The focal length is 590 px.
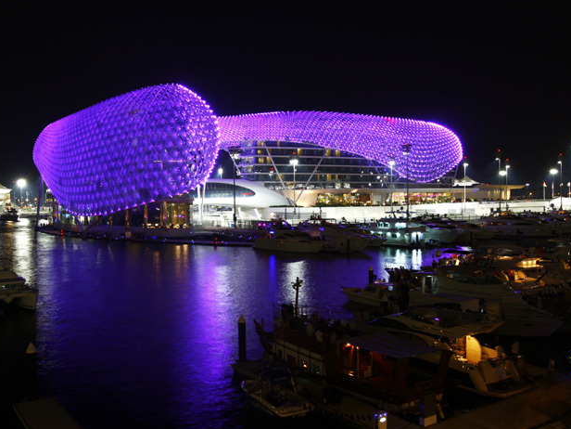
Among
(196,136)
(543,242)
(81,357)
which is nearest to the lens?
(81,357)

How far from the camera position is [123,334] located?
2225 centimetres

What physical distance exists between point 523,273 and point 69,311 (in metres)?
21.3

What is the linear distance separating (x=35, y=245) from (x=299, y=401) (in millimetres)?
55312

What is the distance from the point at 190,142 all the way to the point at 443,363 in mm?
56717

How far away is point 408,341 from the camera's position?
14.7m

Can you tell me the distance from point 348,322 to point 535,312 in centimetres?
716

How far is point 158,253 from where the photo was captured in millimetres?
52720

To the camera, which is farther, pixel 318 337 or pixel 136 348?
pixel 136 348

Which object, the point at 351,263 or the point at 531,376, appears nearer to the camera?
the point at 531,376

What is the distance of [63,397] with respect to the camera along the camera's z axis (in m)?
15.5

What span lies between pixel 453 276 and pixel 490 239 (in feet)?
132

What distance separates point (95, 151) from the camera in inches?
2890

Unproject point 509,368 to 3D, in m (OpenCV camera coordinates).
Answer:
(5.62, 3.85, 14.84)

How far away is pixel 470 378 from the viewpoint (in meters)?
14.8

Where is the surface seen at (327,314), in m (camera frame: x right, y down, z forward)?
(1.76, 4.16, 24.53)

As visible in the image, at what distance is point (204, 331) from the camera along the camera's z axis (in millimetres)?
22508

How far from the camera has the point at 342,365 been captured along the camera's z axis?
14.4m

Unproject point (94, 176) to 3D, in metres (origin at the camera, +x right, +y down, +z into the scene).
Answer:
(-24.00, -4.71, 73.38)

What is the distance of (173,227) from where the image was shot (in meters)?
67.7

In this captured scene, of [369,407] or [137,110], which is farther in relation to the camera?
[137,110]

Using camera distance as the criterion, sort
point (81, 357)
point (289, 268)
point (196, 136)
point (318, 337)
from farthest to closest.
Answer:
point (196, 136), point (289, 268), point (81, 357), point (318, 337)

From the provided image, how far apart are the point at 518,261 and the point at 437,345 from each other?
673 inches
